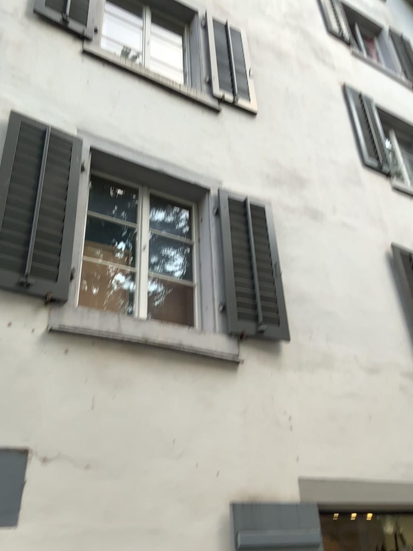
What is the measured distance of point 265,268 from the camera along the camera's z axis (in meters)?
4.24

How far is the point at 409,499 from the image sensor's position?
3.98 m

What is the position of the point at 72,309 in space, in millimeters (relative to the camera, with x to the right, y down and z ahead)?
(-851, 213, 3235)

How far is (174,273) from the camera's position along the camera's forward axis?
413 centimetres

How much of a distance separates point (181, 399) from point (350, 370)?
1.69 metres

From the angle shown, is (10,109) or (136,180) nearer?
(10,109)

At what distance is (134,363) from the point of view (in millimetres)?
3325

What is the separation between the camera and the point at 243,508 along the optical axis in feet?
10.3

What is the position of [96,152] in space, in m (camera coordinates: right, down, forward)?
(-0.87, -0.98, 4.01)

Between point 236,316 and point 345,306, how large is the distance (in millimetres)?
1327

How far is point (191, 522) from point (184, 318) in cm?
153

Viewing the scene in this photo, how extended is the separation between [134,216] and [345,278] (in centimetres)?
210

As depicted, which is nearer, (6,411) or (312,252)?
(6,411)

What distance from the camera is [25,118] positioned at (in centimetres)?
367

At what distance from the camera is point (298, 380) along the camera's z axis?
3985 mm

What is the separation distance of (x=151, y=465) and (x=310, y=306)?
2.06m

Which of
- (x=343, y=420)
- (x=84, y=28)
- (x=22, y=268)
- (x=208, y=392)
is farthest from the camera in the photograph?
(x=84, y=28)

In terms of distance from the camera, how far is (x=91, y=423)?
2996 mm

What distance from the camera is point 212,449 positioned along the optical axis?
3318 mm

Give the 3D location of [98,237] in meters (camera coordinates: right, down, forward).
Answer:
(-0.91, -0.32, 4.29)

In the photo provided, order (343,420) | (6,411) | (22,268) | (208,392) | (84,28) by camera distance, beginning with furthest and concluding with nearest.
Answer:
(84,28), (343,420), (208,392), (22,268), (6,411)

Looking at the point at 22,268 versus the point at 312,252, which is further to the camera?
the point at 312,252

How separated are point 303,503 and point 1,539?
1.89 meters
